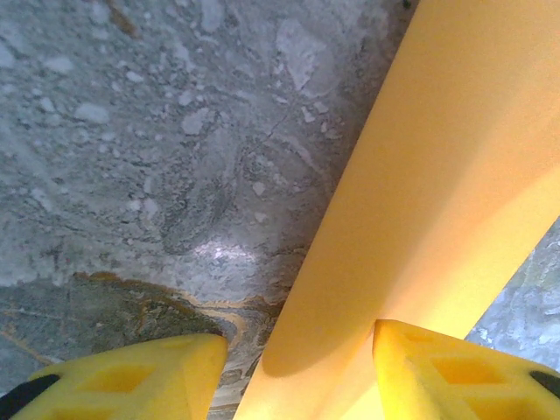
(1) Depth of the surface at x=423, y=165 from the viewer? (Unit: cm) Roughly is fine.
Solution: About 7 cm
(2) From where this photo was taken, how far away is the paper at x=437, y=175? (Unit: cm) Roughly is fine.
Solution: About 7 cm
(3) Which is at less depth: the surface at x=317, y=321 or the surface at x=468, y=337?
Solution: The surface at x=317, y=321
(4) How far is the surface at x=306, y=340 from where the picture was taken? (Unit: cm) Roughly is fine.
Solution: About 9 cm
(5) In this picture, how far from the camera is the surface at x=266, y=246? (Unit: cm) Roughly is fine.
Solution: About 8 cm
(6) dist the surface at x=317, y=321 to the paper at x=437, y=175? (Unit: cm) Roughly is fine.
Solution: About 4 cm
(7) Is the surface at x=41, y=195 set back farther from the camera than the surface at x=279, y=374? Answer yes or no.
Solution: No
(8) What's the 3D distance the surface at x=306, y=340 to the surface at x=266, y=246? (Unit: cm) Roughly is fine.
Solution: About 3 cm
